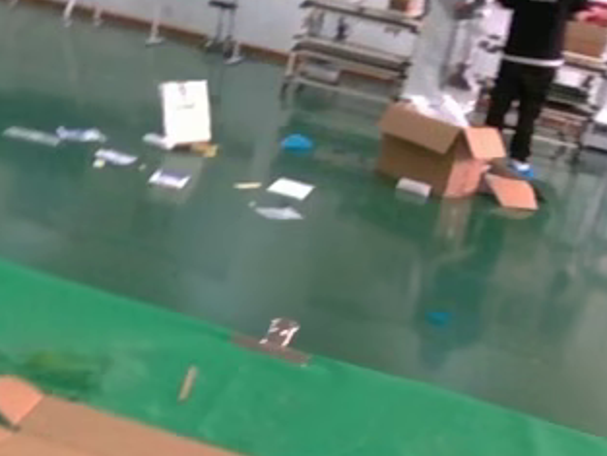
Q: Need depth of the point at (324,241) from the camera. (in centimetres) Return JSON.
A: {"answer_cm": 363}
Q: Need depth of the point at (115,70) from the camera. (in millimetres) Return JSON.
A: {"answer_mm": 5857}
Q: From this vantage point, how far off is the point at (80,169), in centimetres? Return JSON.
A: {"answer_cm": 378}
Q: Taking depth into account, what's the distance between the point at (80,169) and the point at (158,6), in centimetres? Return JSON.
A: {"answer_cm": 393}
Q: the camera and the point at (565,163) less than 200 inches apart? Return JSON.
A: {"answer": false}
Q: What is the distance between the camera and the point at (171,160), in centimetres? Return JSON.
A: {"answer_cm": 429}
